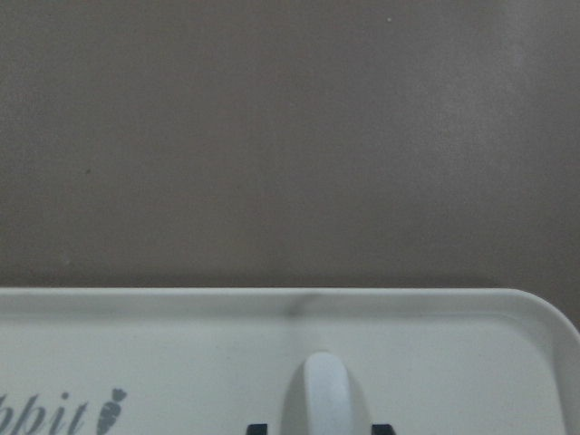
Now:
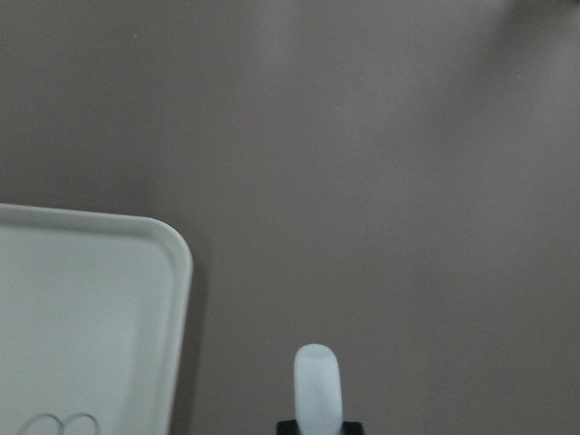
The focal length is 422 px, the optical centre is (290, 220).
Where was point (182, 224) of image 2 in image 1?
[534, 288]
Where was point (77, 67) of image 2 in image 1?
[338, 75]
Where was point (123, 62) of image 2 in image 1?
[393, 62]
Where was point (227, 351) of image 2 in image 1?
out of view
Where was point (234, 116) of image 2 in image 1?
[550, 121]
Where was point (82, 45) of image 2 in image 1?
[337, 45]
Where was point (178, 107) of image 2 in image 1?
[477, 116]
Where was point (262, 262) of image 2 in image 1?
out of view
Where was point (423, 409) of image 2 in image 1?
out of view
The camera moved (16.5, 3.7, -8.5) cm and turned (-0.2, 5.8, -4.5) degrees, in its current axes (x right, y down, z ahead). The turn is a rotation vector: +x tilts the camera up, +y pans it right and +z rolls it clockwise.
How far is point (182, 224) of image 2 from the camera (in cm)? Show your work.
Match in image 1: (534, 288)
Lens distortion: small
Corrected for the turn = (534, 288) rotated by (0.2, -5.8, 4.5) degrees = (474, 299)
Shift in x = 474 - 182 = 292 px
Pixels from centre = 474 - 290 = 184 px
Depth = (focal length · move right - pixels from centre · move ahead) / shift = (422 · 16.5 - 184 · (-8.5)) / 292 = (6963 - (-1564)) / 292 = 8527 / 292 = 29.2 cm
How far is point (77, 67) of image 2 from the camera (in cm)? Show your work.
Match in image 1: (338, 75)
Lens distortion: small
Corrected for the turn = (338, 75) rotated by (0.2, -5.8, 4.5) degrees = (306, 77)
Shift in x = 306 - 77 = 229 px
Pixels from centre = 306 - 290 = 16 px
Depth = (focal length · move right - pixels from centre · move ahead) / shift = (422 · 16.5 - 16 · (-8.5)) / 229 = (6963 - (-136)) / 229 = 7099 / 229 = 31.0 cm
